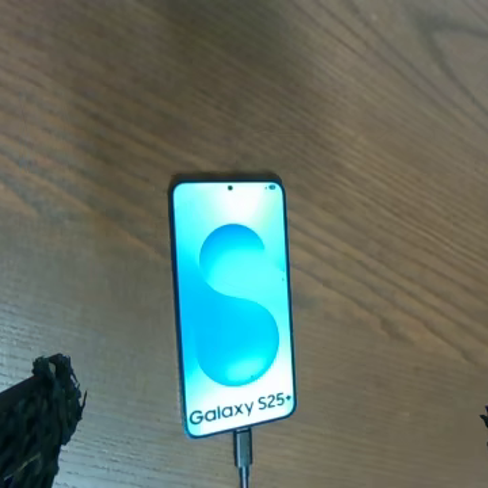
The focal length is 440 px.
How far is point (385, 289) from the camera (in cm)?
33.7
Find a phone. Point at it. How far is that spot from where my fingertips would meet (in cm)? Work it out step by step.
Where the fingertips would meet: pixel (278, 400), depth ≈ 9.5 cm
Phone: pixel (229, 225), depth ≈ 27.4 cm
Forward = object depth − fingertip depth = 27.4 − 9.5 = 17.9 cm
Right of the fingertips ≈ -3.2 cm
Down from the fingertips ≈ -4.5 cm
Straight-line distance = √(forward² + right² + down²) = √(17.9² + (-3.2)² + (-4.5)²) = 18.7 cm
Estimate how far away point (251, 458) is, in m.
0.28
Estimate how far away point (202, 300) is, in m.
0.27
